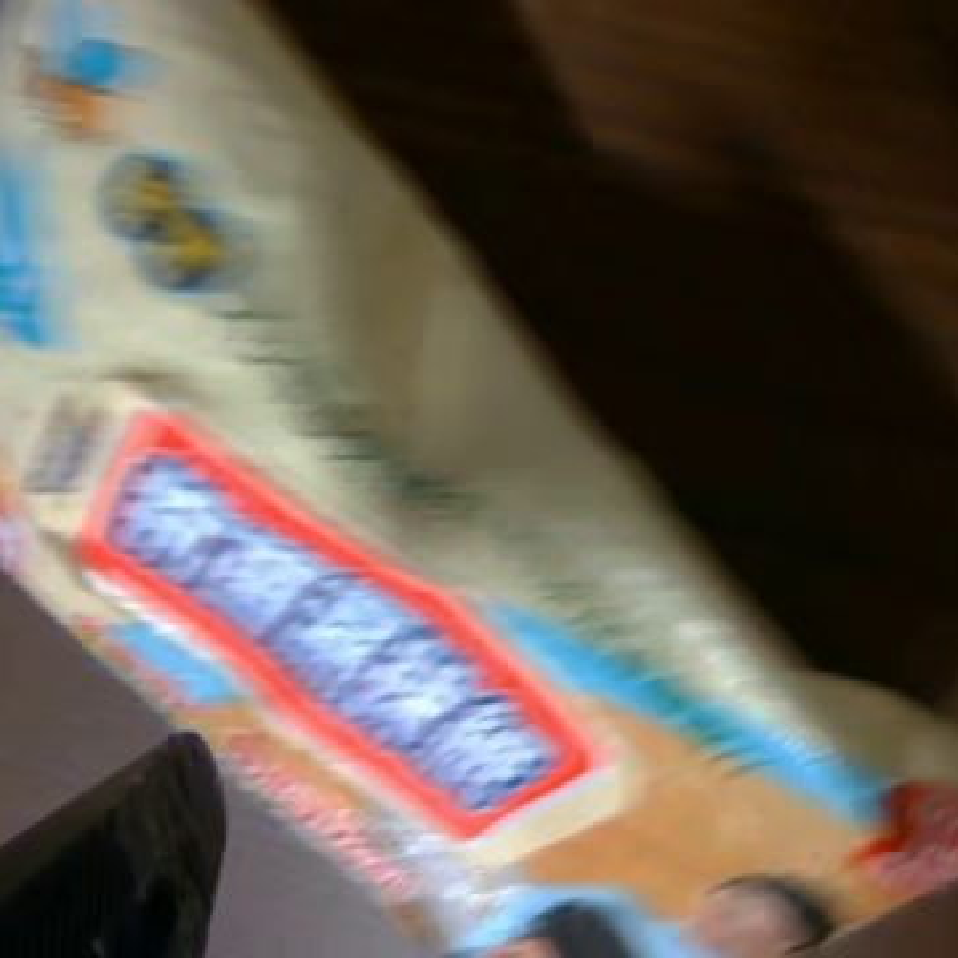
[request] According to the camera on the gripper, do we move up or down to point at the cream snack bag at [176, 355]?
[reply] up
[request] What forward distance along the tool axis separates the fingertips from the cream snack bag?
[reply] about 0.048 metres
[request] Compute the lateral displacement of the cream snack bag from the center of the fingertips.
[reply] left by 0.059 metres
